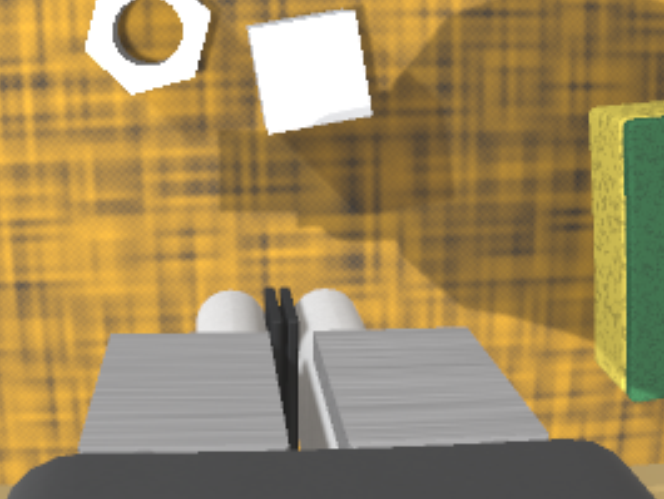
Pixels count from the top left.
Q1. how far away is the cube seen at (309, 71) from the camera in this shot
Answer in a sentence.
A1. From the lens, the cube seen at (309, 71) is about 0.279m away.

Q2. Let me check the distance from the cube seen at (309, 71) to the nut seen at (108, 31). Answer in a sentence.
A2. Measured in 3D, the distance from the cube seen at (309, 71) to the nut seen at (108, 31) is 0.058m.

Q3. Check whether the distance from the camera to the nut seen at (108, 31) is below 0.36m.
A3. Yes

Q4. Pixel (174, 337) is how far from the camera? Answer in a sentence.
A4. The z-distance from the camera to pixel (174, 337) is 0.134m.

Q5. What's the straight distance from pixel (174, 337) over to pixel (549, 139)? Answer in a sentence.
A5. As the crow flies, pixel (174, 337) to pixel (549, 139) is 0.212m.

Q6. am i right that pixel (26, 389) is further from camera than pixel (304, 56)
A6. Yes

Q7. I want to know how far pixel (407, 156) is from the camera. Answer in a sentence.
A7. The distance from the camera to pixel (407, 156) is 0.318m.

